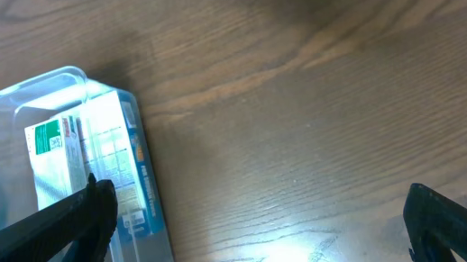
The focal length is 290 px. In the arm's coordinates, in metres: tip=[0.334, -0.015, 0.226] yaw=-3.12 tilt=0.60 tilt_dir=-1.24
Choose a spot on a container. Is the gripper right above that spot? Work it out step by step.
Container: at (19, 107)
Going straight down, the gripper lands at: (304, 159)
Gap right in the image ≈ -0.304 m
Gap up in the image ≈ 0.054 m
Image right, in the arm's axes = (cos(yaw), sin(yaw)) = (cos(-3.12), sin(-3.12)) = (-1.000, -0.022)
Image up, in the arm's axes = (-sin(yaw), cos(yaw)) = (0.022, -1.000)
Move = gap right × image right + gap up × image up = -0.304 × (-1.000, -0.022) + 0.054 × (0.022, -1.000) = (0.305, -0.047) m
Target = tip + move = (0.334, -0.015) + (0.305, -0.047) = (0.639, -0.062) m
Distance to move = √(0.305² + (-0.047)²) = 0.309 m
Lined up (within 0.02 m)? 0.309 ≥ 0.02, so no
